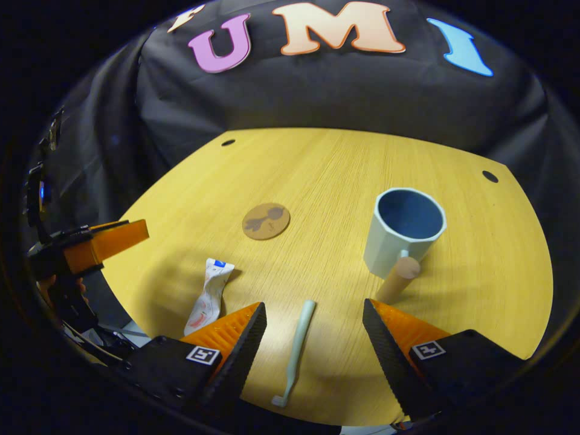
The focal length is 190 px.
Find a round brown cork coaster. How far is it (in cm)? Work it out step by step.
Pixel: (266, 221)
Edges: (242, 226), (290, 216)
Apparent size = √((290 - 242)² + (226 - 216)²) = 49 px
Physical size ≈ 8.3 cm
Distance from the camera = focal length × physical size / apparent size = 190 × 8.3 / 49 = 32.2 cm
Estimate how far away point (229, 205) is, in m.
0.353
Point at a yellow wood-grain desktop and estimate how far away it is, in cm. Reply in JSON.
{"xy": [336, 164], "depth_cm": 41.5}
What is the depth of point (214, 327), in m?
0.095
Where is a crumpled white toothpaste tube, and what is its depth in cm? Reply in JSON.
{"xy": [209, 295], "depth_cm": 19.8}
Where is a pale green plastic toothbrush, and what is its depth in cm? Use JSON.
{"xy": [295, 350], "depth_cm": 16.7}
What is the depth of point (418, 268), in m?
0.129
